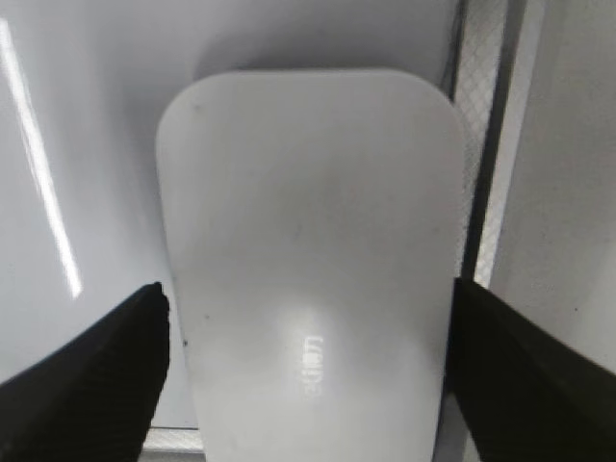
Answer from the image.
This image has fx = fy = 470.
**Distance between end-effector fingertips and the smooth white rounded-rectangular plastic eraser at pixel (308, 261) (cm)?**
Around 2.3 centimeters

